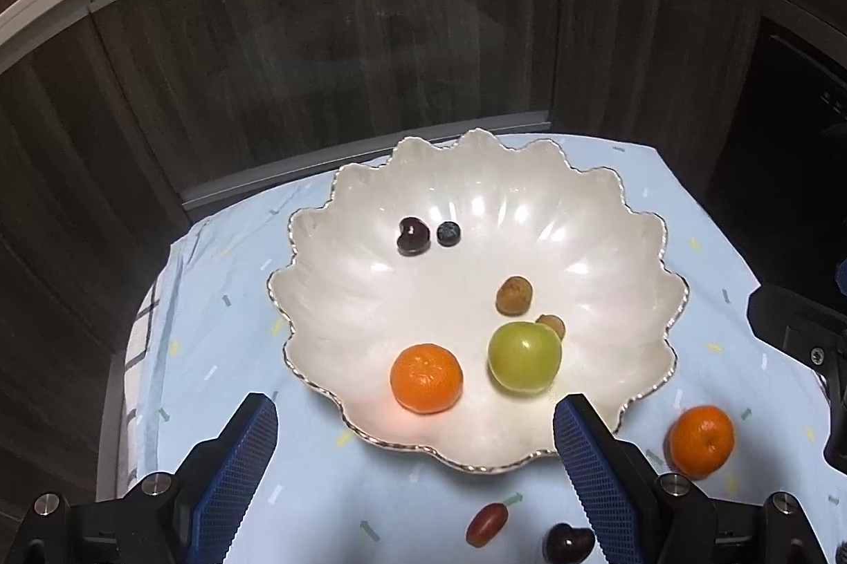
Q: Shifting the dark cherry at (567, 544) which way, right or left in the camera view, would widen the horizontal gap between it and the mandarin at (425, 377)?
A: Right.
Q: If the robot turns its camera a little to the left, does the dark cherry at (567, 544) move toward the middle of the view?
A: No.
